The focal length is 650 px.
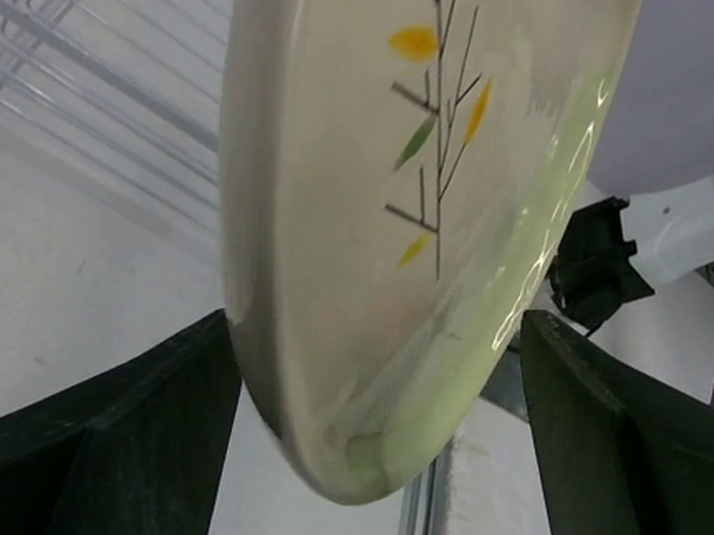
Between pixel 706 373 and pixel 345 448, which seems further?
pixel 706 373

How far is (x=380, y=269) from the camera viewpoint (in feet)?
0.398

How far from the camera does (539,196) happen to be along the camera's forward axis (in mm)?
218

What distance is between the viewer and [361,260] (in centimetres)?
11.3

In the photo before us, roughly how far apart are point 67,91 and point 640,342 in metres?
0.676

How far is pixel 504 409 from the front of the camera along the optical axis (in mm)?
581

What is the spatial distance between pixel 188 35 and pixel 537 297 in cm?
37.2

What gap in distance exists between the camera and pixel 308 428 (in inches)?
4.20

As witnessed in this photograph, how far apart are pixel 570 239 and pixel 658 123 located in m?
0.353

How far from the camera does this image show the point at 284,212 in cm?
8.0

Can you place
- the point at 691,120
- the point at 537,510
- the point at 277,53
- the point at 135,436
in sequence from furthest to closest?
the point at 691,120 > the point at 537,510 > the point at 135,436 > the point at 277,53

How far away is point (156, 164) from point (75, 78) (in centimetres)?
7.8

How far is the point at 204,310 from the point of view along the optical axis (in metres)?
0.442

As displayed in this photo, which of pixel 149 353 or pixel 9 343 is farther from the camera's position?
pixel 9 343

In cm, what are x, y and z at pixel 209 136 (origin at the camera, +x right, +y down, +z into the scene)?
(-10.9, -9.8, 49.1)

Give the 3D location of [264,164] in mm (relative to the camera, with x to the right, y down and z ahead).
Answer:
(-10, -12, 74)

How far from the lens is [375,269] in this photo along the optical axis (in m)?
0.120

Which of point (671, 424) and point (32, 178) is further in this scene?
point (32, 178)

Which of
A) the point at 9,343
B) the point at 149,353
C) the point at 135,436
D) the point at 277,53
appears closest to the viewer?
the point at 277,53

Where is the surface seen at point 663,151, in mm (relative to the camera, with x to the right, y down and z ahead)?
(398, -151, 808)

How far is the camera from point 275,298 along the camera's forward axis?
0.275 feet

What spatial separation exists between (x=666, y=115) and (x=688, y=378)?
0.347 meters

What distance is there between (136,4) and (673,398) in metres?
0.523
